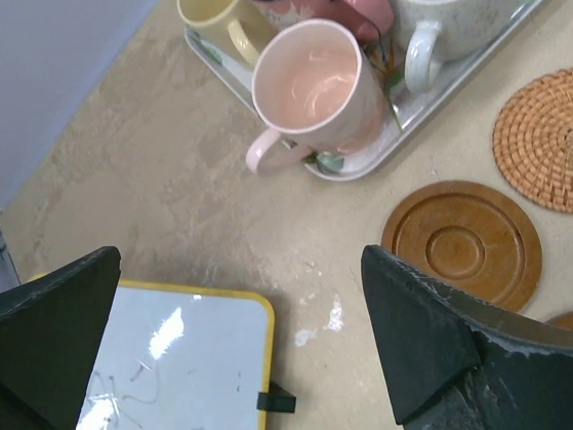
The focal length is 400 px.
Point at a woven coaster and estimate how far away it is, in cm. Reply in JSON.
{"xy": [539, 126], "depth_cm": 29.2}
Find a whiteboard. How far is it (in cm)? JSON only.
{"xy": [185, 357], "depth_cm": 32.9}
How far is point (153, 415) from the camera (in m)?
0.319
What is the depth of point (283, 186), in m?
0.389
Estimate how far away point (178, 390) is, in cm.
32.4
